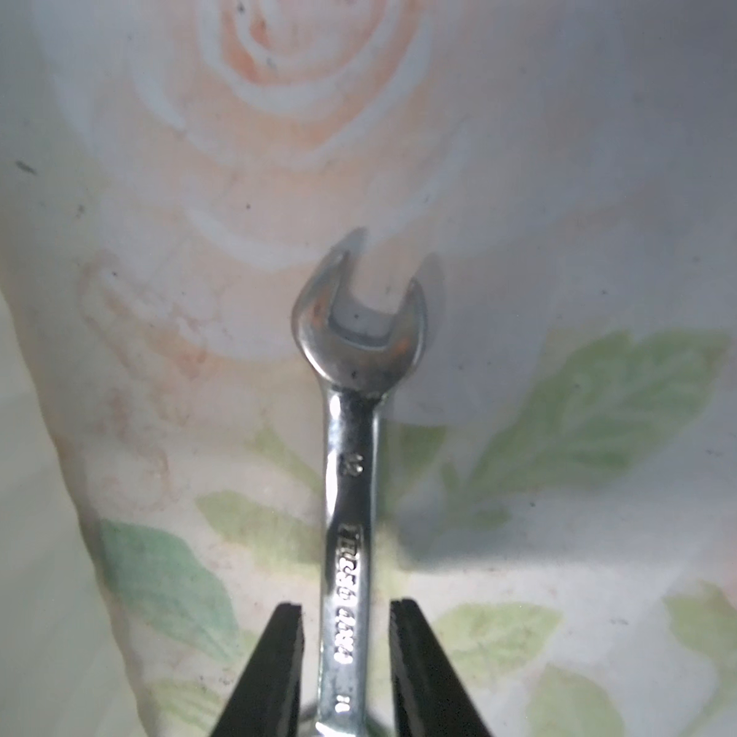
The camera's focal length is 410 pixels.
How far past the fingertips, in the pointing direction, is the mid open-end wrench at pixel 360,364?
0.017 metres
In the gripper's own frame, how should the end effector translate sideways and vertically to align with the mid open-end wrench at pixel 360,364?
0.005 metres right, 0.051 metres up
